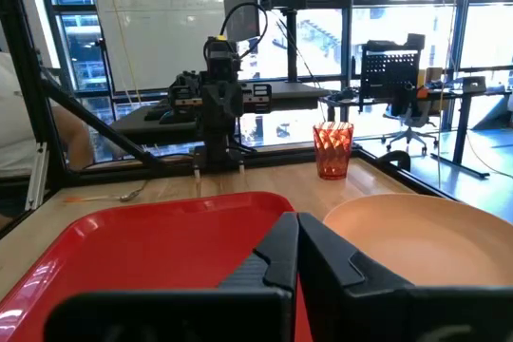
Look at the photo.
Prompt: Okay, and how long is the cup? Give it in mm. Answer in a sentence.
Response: The longest visible dimension of the cup is 125 millimeters.

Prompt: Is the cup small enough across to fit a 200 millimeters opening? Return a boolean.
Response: True

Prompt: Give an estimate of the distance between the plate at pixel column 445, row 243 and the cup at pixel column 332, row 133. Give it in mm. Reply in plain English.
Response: Straight-line distance, the plate at pixel column 445, row 243 to the cup at pixel column 332, row 133: 306 millimeters.

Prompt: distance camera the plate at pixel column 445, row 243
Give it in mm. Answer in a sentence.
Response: Measured from the camera, the plate at pixel column 445, row 243 is 430 millimeters away.

